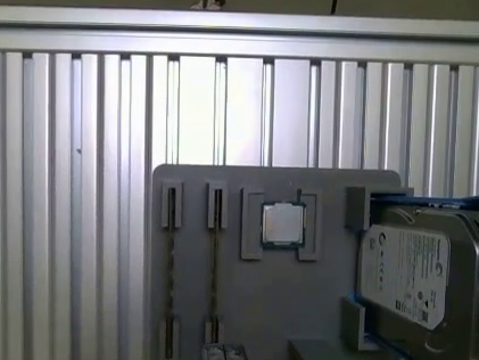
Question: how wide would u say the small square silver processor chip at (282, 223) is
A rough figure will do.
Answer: 0.03 m

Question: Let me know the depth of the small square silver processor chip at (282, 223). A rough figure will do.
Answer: 0.36 m

